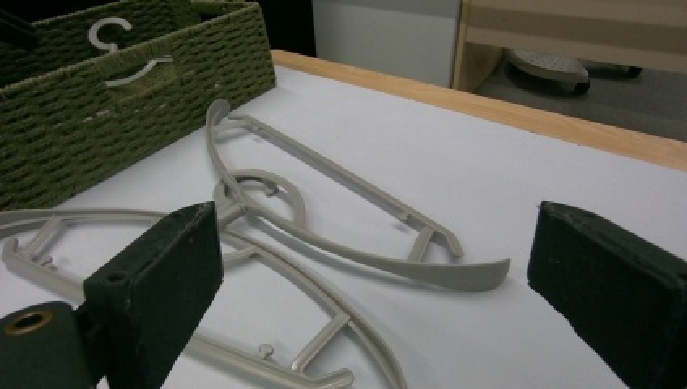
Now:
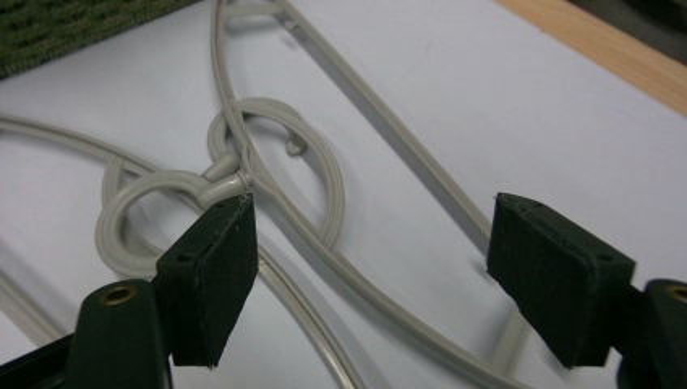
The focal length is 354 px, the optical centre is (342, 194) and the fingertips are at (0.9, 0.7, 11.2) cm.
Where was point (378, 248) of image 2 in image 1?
[332, 229]
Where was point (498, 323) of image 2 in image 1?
[412, 246]
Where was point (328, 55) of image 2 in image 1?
[283, 140]
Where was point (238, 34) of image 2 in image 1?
[223, 142]
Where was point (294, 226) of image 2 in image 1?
[275, 225]
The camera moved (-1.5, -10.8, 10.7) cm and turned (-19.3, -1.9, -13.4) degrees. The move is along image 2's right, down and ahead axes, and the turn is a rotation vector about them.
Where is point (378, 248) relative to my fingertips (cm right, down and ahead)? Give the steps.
In image 1: (332, 229)
Lens distortion: small
Corrected for the turn = (332, 229) rotated by (19.3, 1.9, 13.4) degrees = (350, 107)
Shift in y = 107 - 248 = -141 px
Pixels from centre = 107 - 194 = -87 px
Depth = (focal length × move down - pixels from centre × move ahead) / shift = (354 × (-10.8) - (-87) × 10.7) / (-141) = (-3823.2 - (-930.9)) / (-141) = -2892.3 / (-141) = 20.5 cm
Right of the camera = (x - centre x) × depth / focal length = (378 - 342) × 20.5 / 354 = 2.1 cm
Down from the camera = (y - centre y) × depth / focal length = (248 - 194) × 20.5 / 354 = 3.1 cm
From the fingertips = (right, down, depth) - fingertips = (2.1, 3.1, 20.5) - (0.9, 0.7, 11.2) = (1.2, 2.4, 9.3) cm
Between the fingers? no
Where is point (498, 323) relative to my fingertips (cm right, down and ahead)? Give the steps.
In image 1: (412, 246)
Lens distortion: small
Corrected for the turn = (412, 246) rotated by (19.3, 1.9, 13.4) degrees = (424, 143)
Shift in y = 143 - 323 = -180 px
Pixels from centre = 143 - 194 = -51 px
Depth = (focal length × move down - pixels from centre × move ahead) / shift = (354 × (-10.8) - (-51) × 10.7) / (-180) = (-3823.2 - (-545.7)) / (-180) = -3277.5 / (-180) = 18.2 cm
Right of the camera = (x - centre x) × depth / focal length = (498 - 342) × 18.2 / 354 = 8.0 cm
Down from the camera = (y - centre y) × depth / focal length = (323 - 194) × 18.2 / 354 = 6.6 cm
From the fingertips = (right, down, depth) - fingertips = (8.0, 6.6, 18.2) - (0.9, 0.7, 11.2) = (7.1, 5.9, 7.0) cm
Between the fingers? no
